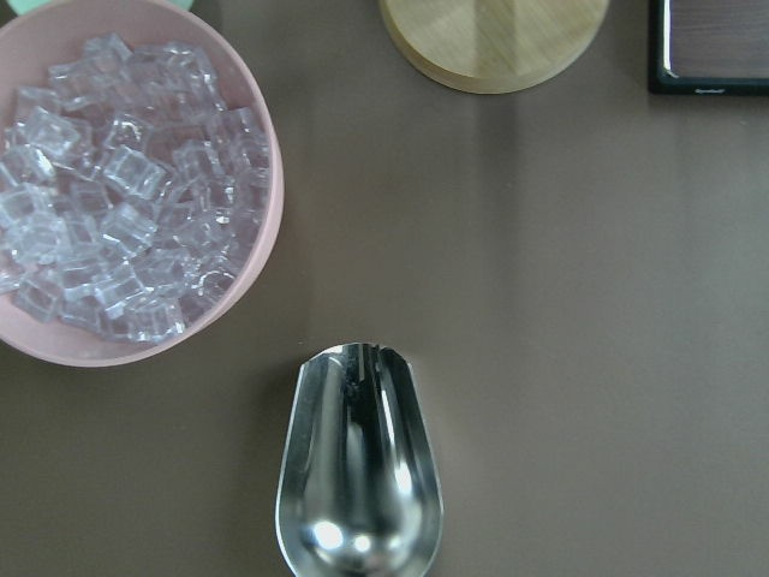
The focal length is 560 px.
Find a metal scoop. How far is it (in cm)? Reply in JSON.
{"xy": [358, 507], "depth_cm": 33.0}
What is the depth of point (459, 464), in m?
0.352
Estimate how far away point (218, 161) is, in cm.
33.9
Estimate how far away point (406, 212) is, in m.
0.365
